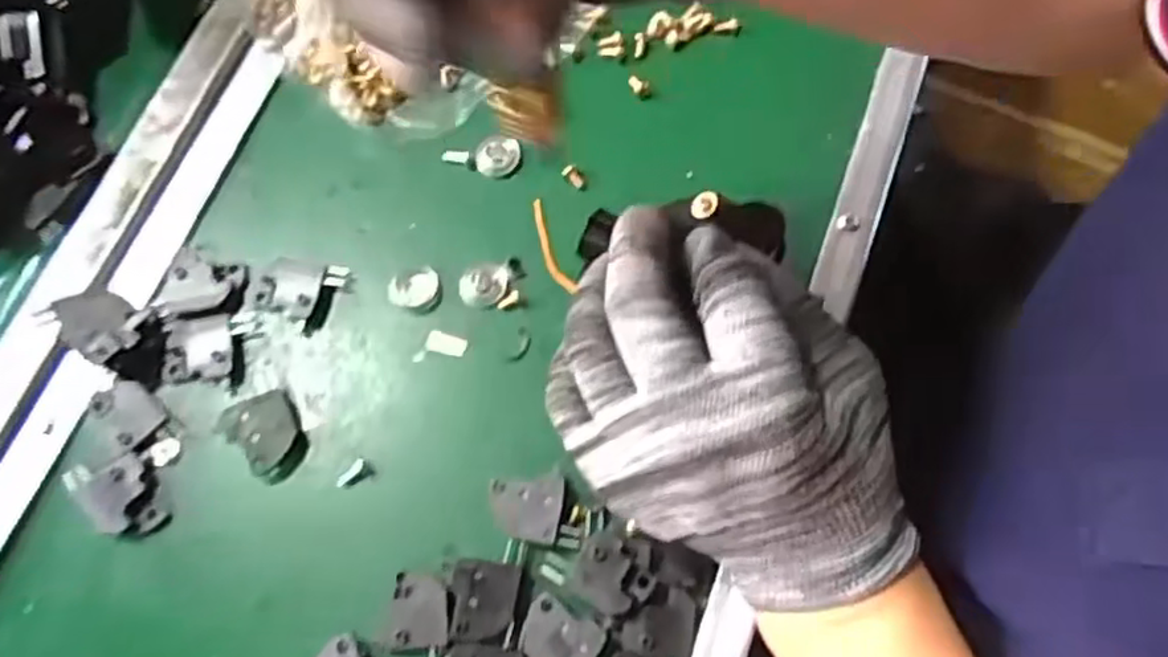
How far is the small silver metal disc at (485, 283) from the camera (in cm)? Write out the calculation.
Edge pixels: (458, 281), (512, 281)
Physical span ≈ 2.2 cm
Apparent span = 512 - 458 = 54 px
Focal length ≈ 820 px
Depth = focal length · physical span / apparent span = 820 · 2.2 / 54 = 33.4 cm
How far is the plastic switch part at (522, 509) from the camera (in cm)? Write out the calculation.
Edge pixels: (489, 500), (565, 500)
Physical span ≈ 2.8 cm
Apparent span = 565 - 489 = 76 px
Depth = focal length · physical span / apparent span = 820 · 2.8 / 76 = 30.2 cm
